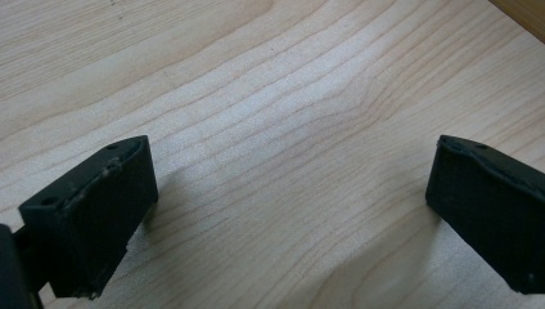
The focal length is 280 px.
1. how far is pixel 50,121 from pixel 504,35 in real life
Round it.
I get 19cm.
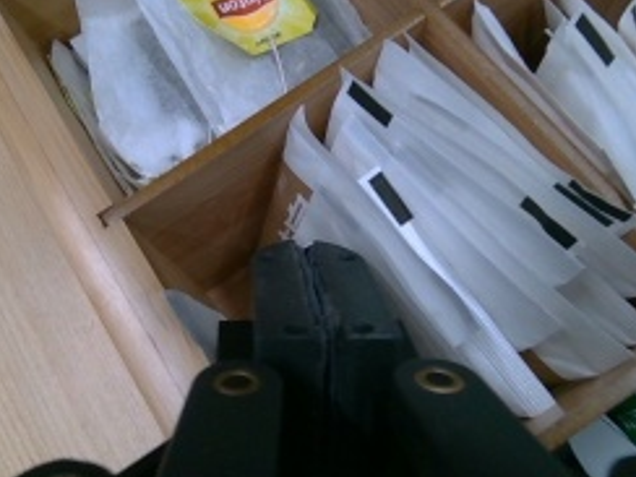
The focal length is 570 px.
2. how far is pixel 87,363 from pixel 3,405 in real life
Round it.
I get 3cm.
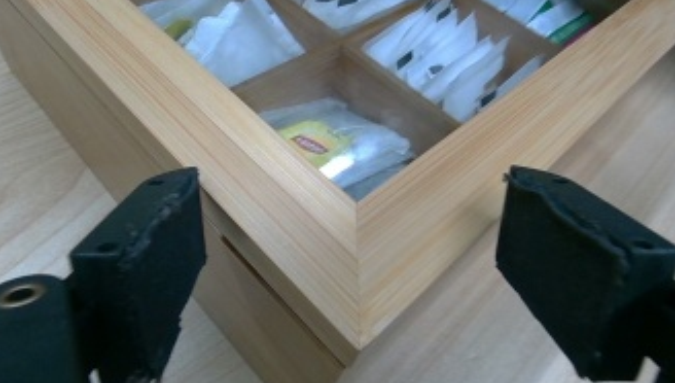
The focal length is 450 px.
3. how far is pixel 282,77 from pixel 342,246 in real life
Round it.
I get 7cm.
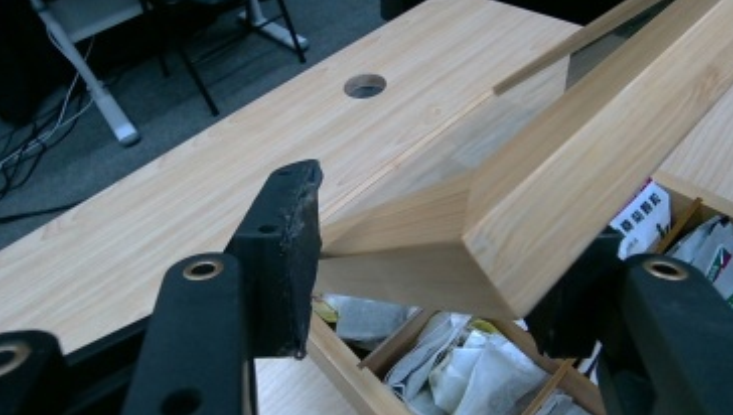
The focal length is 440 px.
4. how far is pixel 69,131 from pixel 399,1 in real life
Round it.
I get 137cm.
